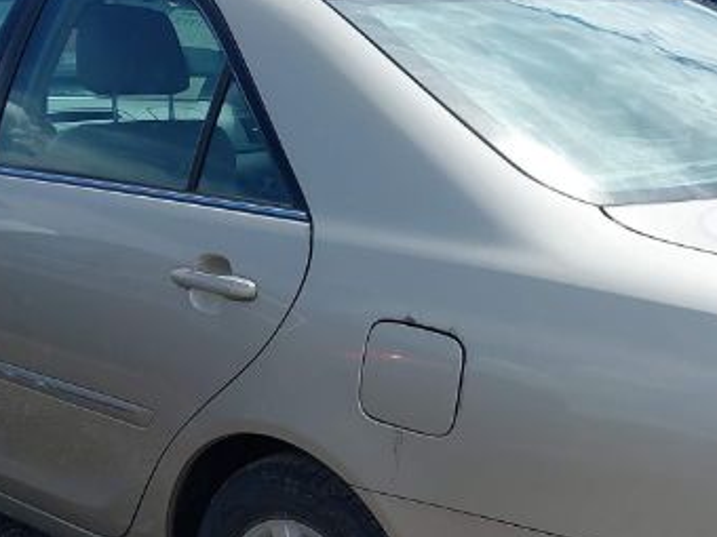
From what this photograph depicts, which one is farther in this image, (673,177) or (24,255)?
(24,255)

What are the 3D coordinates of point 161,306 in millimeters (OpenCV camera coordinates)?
(-372, 75, 2843)

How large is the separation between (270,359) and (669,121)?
87 cm

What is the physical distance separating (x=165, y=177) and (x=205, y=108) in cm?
16

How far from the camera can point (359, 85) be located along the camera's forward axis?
8.72 feet

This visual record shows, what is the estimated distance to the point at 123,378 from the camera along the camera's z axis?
2938mm

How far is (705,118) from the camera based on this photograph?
9.21ft

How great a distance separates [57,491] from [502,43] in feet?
4.47

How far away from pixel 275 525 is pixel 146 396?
392 mm

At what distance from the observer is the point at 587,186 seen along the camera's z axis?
243cm

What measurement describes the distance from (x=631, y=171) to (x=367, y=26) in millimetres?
604

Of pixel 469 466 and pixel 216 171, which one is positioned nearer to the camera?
pixel 469 466

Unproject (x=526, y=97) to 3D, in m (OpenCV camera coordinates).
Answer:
(0.31, -0.31, 2.68)

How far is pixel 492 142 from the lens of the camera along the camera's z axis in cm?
251

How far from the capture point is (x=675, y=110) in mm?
2808

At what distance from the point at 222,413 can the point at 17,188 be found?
898 millimetres

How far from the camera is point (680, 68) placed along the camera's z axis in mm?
3006

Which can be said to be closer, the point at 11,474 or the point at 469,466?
the point at 469,466

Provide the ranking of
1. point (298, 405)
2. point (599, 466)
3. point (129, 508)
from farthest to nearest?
point (129, 508)
point (298, 405)
point (599, 466)

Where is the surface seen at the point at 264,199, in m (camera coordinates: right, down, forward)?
(-0.17, -0.13, 2.75)

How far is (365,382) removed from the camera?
2414 mm

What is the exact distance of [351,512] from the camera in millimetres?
2488

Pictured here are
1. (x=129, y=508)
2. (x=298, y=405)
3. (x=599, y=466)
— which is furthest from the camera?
(x=129, y=508)
